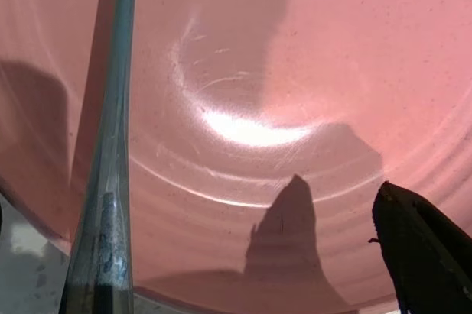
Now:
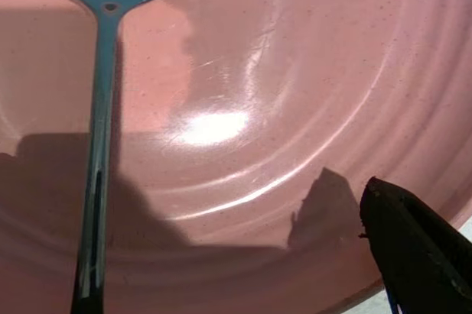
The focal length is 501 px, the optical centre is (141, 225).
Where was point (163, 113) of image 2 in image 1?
[307, 110]
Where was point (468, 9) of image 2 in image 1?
out of view
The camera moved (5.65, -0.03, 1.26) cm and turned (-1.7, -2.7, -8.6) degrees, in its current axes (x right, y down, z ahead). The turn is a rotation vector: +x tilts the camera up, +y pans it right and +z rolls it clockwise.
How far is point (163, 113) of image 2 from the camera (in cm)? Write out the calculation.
Match in image 1: (307, 110)
Lens distortion: small
Without the rotation = (307, 110) rotated by (1.7, 2.7, 8.6) degrees = (352, 121)
Parallax in x = 352 - 163 = 189 px
Pixels from centre = 352 - 141 = 211 px
Depth = (focal length * move right - pixels from centre * move ahead) / parallax = (501 * 5.65 - 211 * 1.26) / 189 = (2830.65 - 265.86) / 189 = 2564.79 / 189 = 13.6 cm
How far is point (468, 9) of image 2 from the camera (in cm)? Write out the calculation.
Match in image 1: out of view, so can't triangulate
Depth by eye: about 12.3 cm
